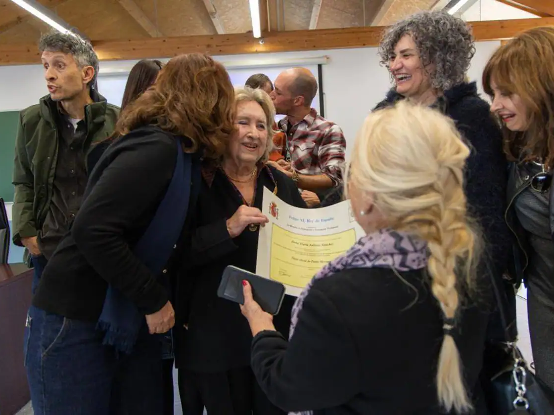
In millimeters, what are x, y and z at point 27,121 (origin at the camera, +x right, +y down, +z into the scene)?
(-1132, -389, 1933)

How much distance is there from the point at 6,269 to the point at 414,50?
2925mm

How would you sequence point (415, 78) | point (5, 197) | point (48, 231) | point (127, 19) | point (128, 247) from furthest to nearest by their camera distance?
point (127, 19), point (5, 197), point (48, 231), point (415, 78), point (128, 247)

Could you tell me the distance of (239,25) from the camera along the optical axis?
7.35 meters

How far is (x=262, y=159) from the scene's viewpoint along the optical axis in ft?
5.04

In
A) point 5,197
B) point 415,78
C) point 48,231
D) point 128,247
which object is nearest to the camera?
point 128,247

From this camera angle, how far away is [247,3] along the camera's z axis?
6.65 metres

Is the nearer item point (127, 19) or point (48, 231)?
point (48, 231)

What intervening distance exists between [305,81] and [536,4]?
18.5ft

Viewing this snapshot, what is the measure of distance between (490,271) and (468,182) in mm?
256

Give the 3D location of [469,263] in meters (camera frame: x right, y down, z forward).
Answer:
(0.36, 0.10, 0.81)

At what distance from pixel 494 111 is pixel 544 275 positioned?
18.7 inches

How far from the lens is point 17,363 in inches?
101

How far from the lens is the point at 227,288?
1.07 meters

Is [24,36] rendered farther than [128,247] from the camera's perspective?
Yes

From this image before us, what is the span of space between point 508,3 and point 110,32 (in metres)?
6.10

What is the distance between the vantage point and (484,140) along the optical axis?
119cm

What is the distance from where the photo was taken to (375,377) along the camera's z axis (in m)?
0.76

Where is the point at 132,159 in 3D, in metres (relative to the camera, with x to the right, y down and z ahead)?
(-0.36, -0.12, 1.07)

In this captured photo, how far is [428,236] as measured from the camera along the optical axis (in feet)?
2.52

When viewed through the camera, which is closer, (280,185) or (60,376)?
(60,376)

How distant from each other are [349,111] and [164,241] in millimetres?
5472

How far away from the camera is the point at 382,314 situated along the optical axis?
0.74 m
